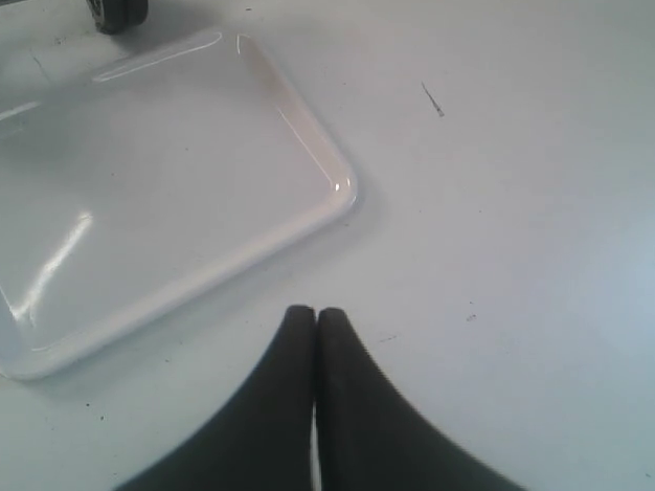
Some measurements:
Depth to the point at (136,305), please.
(a) 0.52 metres
(b) 0.25 metres
(c) 0.36 metres
(d) 0.18 metres
Answer: c
In this image, which is closer: the point at (64,448) or the point at (135,103)?
(a) the point at (135,103)
(b) the point at (64,448)
Answer: b
Depth to the point at (155,120), please.
(a) 0.92 metres
(b) 0.43 metres
(c) 0.20 metres
Answer: b
What's the depth to the point at (250,220)?
(a) 0.40 metres
(b) 0.57 metres
Answer: a
Where along the depth axis is the point at (250,188), counting from the camera?
(a) 0.41 metres
(b) 0.85 metres
(c) 1.76 metres
Answer: a
How far does the point at (136,305) sit from the point at (250,220)?
(a) 0.10 metres
(b) 0.20 metres
(c) 0.39 metres
Answer: a
